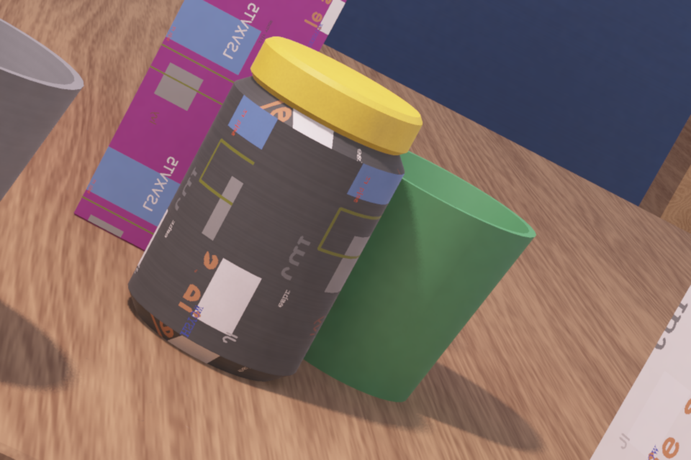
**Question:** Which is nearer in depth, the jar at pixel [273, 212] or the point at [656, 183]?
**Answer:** the jar at pixel [273, 212]

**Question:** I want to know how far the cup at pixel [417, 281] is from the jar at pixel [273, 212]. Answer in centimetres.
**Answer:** 9.1 cm

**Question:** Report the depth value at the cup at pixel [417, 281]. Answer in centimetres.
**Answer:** 84.7 cm

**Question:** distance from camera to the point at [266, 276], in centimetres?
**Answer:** 78.0 cm

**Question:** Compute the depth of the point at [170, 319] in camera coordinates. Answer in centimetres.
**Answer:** 78.6 cm

